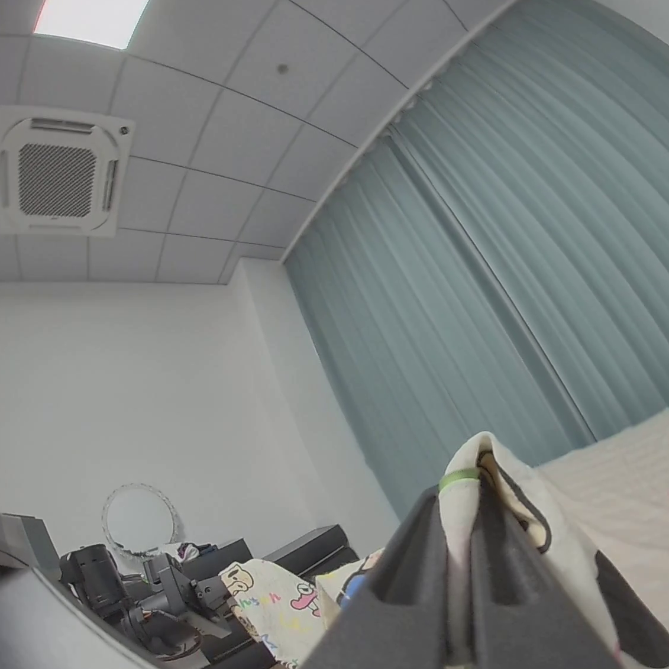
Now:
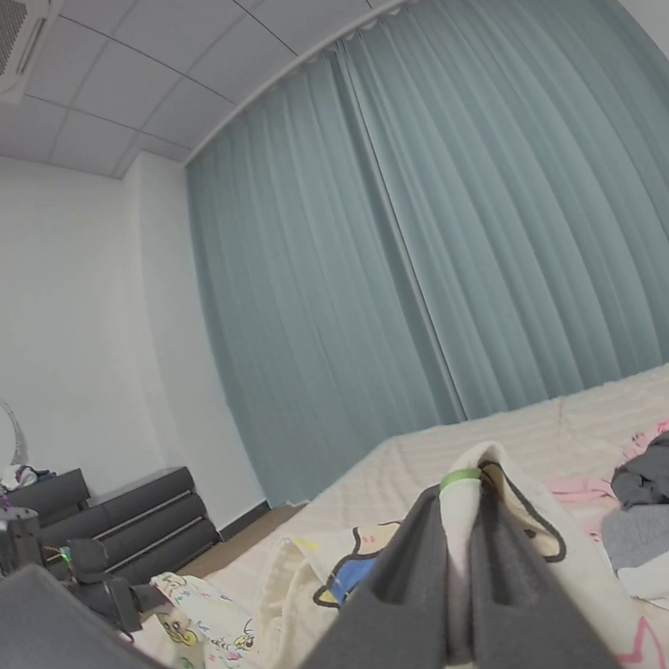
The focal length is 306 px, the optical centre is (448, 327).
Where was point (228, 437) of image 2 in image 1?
[370, 492]
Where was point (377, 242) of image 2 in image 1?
[481, 298]
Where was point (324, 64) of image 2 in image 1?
[384, 149]
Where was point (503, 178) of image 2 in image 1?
[578, 216]
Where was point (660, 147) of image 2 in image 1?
out of view
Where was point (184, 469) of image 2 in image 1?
[337, 527]
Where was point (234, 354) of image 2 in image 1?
[366, 418]
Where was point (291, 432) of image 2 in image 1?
[430, 478]
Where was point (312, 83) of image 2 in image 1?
[379, 169]
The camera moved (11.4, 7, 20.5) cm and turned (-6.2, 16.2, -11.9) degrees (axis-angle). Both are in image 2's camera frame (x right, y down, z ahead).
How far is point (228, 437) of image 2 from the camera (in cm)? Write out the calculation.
Same point in image 1: (370, 492)
Lens distortion: too large to triangulate
Depth by eye ≈ 179.8 cm
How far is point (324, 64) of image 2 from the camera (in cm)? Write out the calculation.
Same point in image 1: (384, 149)
Lens distortion: too large to triangulate
Depth by eye ≈ 157.0 cm
